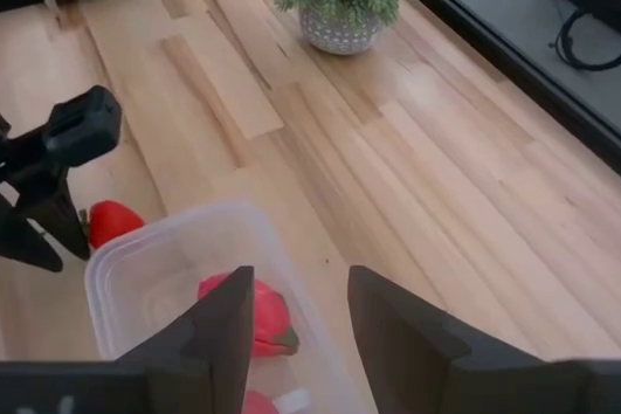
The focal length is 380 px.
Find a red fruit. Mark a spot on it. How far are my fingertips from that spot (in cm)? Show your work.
Where the fingertips would meet: pixel (307, 278), depth ≈ 10.9 cm
Red fruit: pixel (114, 220), depth ≈ 28.7 cm
Ahead = object depth - fingertip depth = 28.7 - 10.9 = 17.8 cm
Right of the fingertips ≈ -13.0 cm
Down from the fingertips ≈ -1.3 cm
Total distance = sqrt(ahead^2 + right^2 + down^2) = sqrt(17.8^2 + (-13.0)^2 + (-1.3)^2) = 22.1 cm
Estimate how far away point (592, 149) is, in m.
0.362
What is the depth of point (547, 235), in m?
0.317
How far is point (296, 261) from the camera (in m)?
0.301
